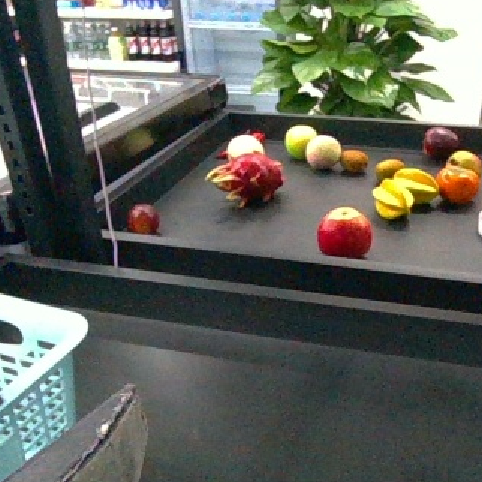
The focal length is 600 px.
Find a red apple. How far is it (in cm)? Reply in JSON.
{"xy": [343, 232], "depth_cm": 100.6}
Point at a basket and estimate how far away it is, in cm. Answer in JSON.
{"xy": [35, 409], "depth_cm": 53.7}
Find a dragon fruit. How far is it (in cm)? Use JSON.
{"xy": [249, 178], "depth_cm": 121.3}
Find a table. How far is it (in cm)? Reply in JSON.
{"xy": [373, 469], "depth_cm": 63.9}
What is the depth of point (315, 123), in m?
1.61
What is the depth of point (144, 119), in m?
1.32
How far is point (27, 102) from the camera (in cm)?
82.7
